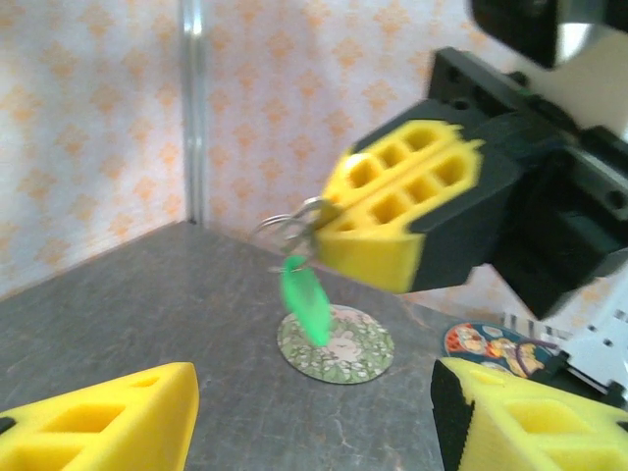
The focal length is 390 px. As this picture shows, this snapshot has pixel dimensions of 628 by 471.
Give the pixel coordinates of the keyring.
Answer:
[285, 229]

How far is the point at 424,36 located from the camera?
0.625m

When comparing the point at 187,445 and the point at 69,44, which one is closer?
the point at 187,445

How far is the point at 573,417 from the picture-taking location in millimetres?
65

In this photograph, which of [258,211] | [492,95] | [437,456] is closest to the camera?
[492,95]

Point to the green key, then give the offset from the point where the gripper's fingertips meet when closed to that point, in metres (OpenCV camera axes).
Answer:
(306, 300), offset (-0.002, -0.010, 0.054)

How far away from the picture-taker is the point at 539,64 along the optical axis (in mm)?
113

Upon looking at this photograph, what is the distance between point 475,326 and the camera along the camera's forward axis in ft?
2.201

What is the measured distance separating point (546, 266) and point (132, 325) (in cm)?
58.0

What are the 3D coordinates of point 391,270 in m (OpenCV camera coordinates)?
(0.028, 0.012, 0.134)

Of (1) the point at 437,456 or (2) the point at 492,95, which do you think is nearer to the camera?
(2) the point at 492,95

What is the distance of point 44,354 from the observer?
1.682 feet

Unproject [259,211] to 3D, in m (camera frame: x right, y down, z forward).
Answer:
(-0.116, -0.058, 0.903)

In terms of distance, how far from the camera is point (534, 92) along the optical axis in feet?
0.464

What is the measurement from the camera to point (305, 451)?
432 mm

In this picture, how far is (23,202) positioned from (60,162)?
8.8 cm

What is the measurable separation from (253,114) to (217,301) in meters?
0.405

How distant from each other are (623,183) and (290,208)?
75.7 cm

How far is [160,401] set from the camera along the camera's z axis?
7.5 cm
